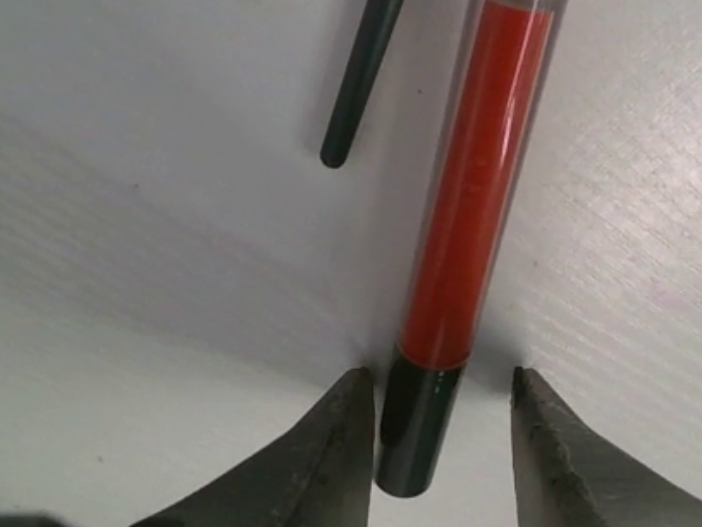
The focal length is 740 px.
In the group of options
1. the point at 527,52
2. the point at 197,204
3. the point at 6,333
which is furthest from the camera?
the point at 6,333

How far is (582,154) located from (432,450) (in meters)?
0.067

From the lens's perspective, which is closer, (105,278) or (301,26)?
(301,26)

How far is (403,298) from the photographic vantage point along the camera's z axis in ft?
0.444

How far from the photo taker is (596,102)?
0.359 ft

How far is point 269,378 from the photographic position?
5.93 inches

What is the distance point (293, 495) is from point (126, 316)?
7.2 cm

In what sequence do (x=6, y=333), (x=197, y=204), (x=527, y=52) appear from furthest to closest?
1. (x=6, y=333)
2. (x=197, y=204)
3. (x=527, y=52)

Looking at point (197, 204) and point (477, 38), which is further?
point (197, 204)

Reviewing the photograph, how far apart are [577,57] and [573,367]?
0.064 m

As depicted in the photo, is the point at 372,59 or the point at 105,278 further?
the point at 105,278

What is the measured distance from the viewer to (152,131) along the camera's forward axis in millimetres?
120

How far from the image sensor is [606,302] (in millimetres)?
132

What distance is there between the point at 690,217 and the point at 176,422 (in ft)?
0.363

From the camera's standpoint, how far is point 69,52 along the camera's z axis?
113 millimetres

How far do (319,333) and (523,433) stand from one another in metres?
0.052

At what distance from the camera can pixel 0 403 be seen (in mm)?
161

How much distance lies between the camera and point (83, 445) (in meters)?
0.167

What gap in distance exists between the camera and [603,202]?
120 mm

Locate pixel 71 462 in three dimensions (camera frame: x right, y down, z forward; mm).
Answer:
(-61, 44, 172)

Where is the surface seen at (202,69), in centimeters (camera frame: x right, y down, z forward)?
(-2.1, -2.8, 11.3)

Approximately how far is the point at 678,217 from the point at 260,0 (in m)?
0.075

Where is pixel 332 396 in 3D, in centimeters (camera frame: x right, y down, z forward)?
(-0.3, 2.2, 12.4)
